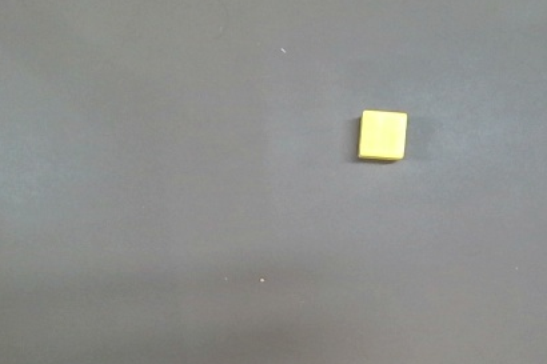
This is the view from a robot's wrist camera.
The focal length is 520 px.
Prompt: To pick up the yellow block near (382, 127), how wide is it across?
Response: 49 millimeters

Prompt: What's the camera depth reading for the yellow block near (382, 127)?
Response: 572 millimeters

